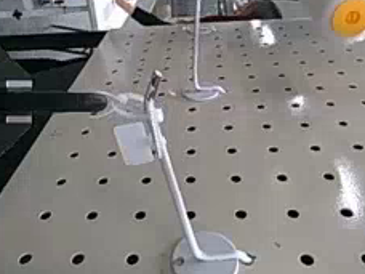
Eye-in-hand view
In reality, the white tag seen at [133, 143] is 1.4 centimetres wide.
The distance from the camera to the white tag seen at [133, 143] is 14.8 centimetres.
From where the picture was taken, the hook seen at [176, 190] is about 15.5 centimetres away.
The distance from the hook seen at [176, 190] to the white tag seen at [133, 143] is 2.9 centimetres.
